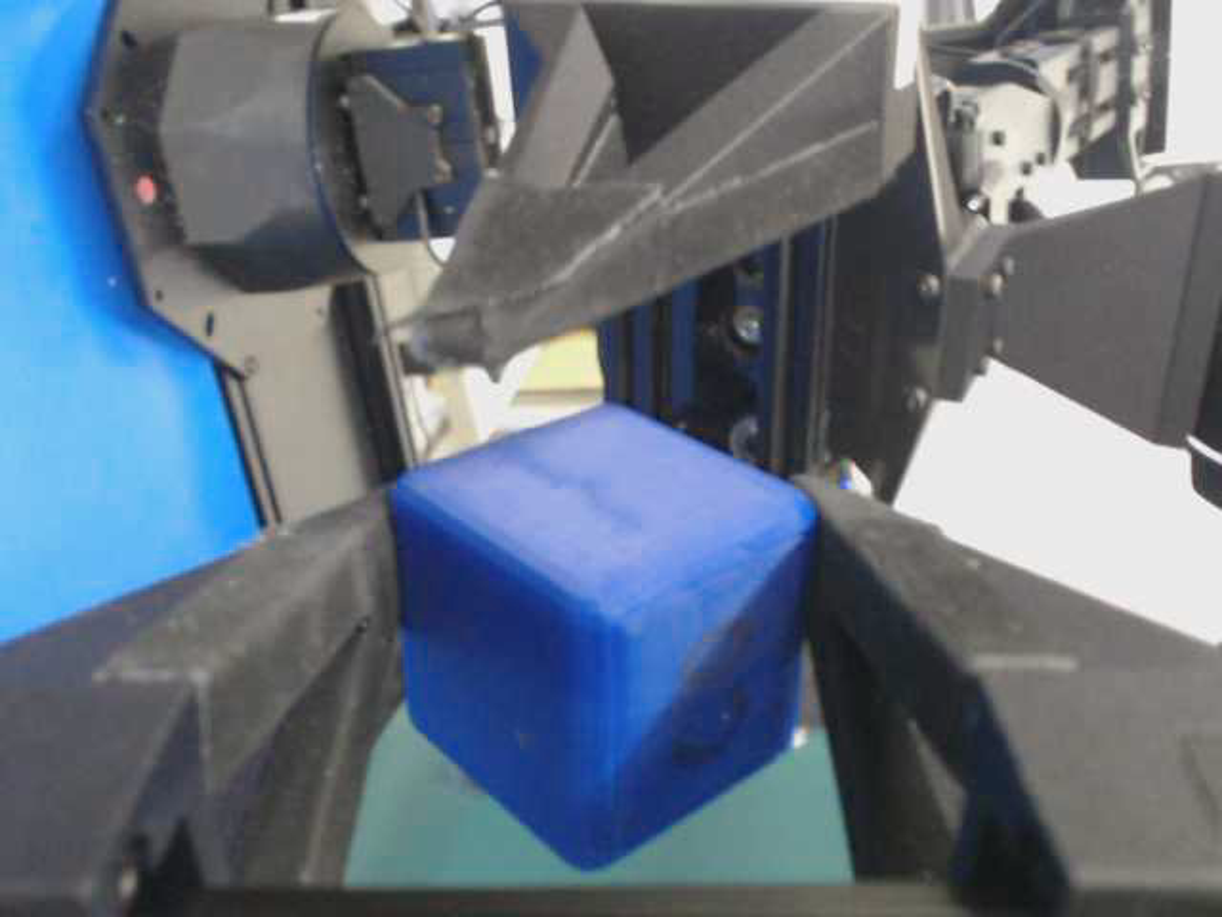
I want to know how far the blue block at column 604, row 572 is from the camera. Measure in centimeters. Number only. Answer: 13.3
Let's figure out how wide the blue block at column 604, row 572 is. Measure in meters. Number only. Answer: 0.050
